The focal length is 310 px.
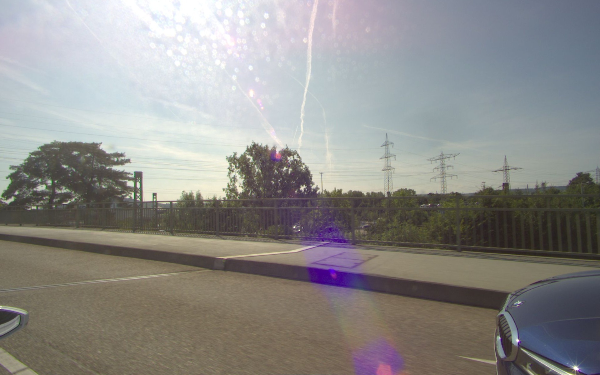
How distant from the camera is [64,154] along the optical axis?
33070 millimetres

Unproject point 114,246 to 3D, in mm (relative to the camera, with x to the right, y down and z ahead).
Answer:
(-5117, 1411, 8447)

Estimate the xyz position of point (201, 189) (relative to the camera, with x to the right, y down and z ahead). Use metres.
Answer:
(-11.74, -0.41, 36.23)

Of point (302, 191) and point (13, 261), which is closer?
point (13, 261)

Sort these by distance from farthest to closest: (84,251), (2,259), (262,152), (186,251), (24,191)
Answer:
(262,152)
(24,191)
(84,251)
(2,259)
(186,251)

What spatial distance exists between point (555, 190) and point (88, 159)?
46394 millimetres

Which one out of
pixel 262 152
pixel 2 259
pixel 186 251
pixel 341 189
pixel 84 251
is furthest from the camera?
pixel 341 189

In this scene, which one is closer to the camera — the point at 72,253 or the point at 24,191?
the point at 72,253

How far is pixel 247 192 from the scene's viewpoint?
55.3 m

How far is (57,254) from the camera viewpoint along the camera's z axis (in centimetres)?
831

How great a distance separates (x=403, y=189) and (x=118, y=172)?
52.3 metres

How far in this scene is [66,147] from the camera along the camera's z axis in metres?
31.3

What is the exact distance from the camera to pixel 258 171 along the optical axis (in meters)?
59.3

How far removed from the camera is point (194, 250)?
7.18 metres

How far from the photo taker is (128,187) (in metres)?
37.1

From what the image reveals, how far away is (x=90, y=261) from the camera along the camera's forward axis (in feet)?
24.1

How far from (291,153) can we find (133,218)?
143ft

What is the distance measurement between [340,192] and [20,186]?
44.8 metres

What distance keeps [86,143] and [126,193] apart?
273 inches

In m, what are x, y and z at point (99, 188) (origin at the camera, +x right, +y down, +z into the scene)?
(-22.10, -0.54, 33.82)

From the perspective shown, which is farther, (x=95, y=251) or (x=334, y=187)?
(x=334, y=187)

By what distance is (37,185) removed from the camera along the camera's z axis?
97.9 feet

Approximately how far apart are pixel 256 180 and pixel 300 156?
363 inches
